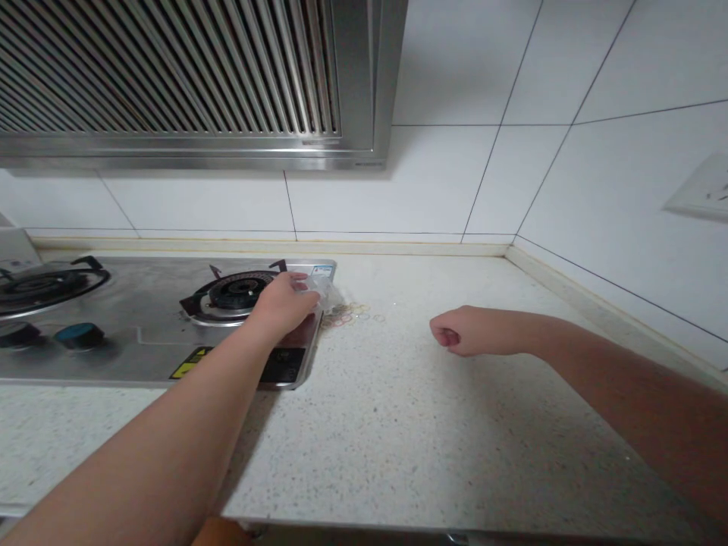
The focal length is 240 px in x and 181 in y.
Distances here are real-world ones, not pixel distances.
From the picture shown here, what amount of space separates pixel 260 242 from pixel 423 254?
466 millimetres

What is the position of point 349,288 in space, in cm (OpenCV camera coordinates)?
(-3.1, 4.1, 49.0)

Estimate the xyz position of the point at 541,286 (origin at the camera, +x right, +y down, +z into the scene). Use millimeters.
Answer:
(378, 37, 521)

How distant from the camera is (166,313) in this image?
400mm

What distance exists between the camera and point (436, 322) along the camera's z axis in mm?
329

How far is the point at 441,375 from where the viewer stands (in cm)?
30.6

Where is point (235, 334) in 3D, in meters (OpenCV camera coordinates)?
(-0.135, 0.086, 0.246)

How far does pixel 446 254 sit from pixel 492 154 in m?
0.317

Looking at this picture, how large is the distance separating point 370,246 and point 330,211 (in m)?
0.167

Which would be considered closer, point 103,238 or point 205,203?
point 205,203

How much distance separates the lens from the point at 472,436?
243mm

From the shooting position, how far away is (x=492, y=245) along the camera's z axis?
2.121 ft

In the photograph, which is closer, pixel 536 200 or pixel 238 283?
pixel 238 283

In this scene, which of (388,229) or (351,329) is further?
(388,229)

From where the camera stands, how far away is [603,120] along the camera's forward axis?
1.482 ft

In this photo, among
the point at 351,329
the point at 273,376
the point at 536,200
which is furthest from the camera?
the point at 536,200

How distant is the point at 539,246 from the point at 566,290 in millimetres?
167

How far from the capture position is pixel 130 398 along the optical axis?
0.272m

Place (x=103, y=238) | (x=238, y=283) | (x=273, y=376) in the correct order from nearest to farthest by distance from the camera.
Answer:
(x=273, y=376) → (x=238, y=283) → (x=103, y=238)

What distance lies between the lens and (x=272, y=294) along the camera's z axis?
30.5cm

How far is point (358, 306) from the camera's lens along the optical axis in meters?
0.436

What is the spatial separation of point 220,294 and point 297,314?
0.232 m

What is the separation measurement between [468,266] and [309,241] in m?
0.433
